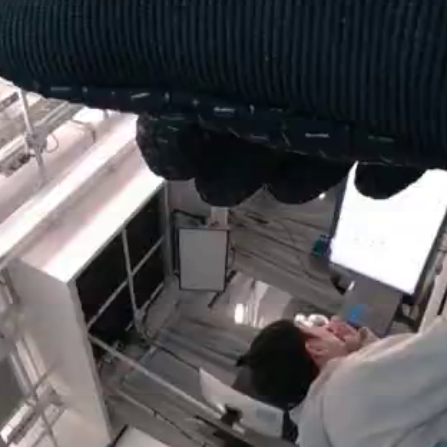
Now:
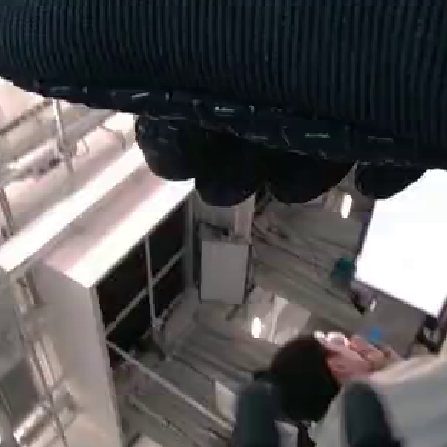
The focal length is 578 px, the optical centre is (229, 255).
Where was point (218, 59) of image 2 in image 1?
on the gripper
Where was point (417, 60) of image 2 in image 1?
on the gripper
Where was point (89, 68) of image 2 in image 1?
on the gripper
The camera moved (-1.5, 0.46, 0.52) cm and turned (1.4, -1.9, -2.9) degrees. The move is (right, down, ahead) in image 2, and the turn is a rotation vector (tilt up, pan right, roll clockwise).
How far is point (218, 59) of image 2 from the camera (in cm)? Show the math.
Match in image 1: it moves with the camera, so can't triangulate
Estimated depth ≈ 7.1 cm
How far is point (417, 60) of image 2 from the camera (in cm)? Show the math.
Match in image 1: it moves with the camera, so can't triangulate
Estimated depth ≈ 6.3 cm
